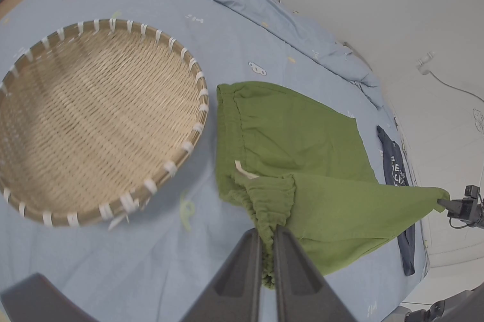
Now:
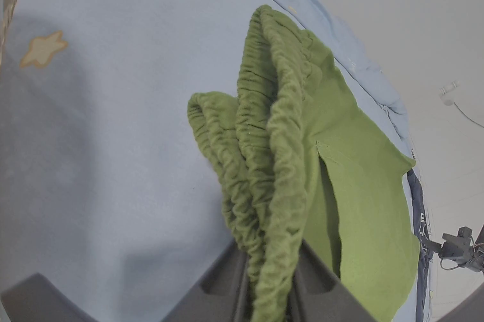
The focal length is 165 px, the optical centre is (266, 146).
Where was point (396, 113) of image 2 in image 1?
[369, 86]
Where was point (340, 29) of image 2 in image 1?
[303, 29]
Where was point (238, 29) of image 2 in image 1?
[230, 53]
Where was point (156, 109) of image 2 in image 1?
[208, 89]
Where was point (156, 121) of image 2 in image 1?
[209, 92]
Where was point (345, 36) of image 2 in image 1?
[308, 33]
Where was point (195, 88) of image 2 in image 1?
[218, 82]
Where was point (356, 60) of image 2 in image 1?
[319, 50]
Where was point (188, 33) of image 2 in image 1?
[210, 61]
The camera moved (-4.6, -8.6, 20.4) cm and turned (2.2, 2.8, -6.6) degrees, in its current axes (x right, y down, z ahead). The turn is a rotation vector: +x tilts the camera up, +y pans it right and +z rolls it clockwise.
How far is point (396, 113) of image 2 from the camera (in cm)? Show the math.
In image 1: (369, 86)
Lens distortion: too large to triangulate
Depth: about 68.2 cm
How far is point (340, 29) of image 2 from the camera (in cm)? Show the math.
In image 1: (303, 29)
Lens distortion: too large to triangulate
Depth: about 41.8 cm
